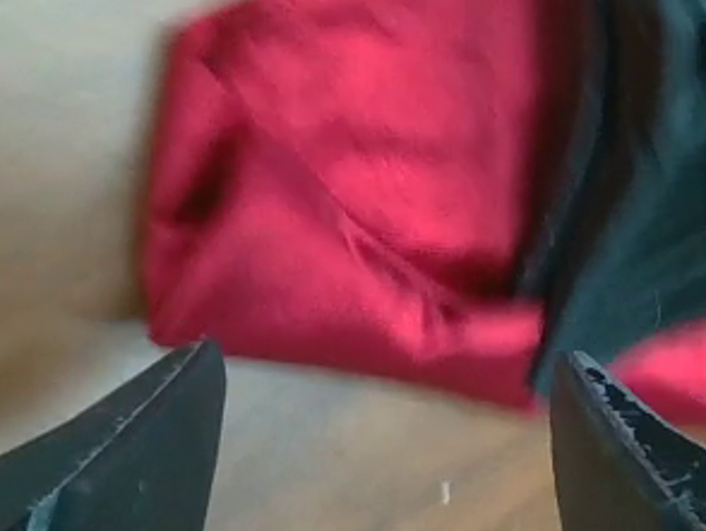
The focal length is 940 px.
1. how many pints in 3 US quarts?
There are 6 US pints in 3 US quarts.
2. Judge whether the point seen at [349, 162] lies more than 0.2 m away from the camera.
yes
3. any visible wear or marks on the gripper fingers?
Yes, the dark fingers have pale scuffs and scratches along their edges.
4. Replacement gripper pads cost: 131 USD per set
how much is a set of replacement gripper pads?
A set of replacement gripper pads costs 131 USD.
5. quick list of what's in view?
red and dark fabric, two gripper fingers, wooden-looking surface
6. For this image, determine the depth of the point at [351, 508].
about 0.257 m
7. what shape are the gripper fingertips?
tapered, narrowing toward the tips
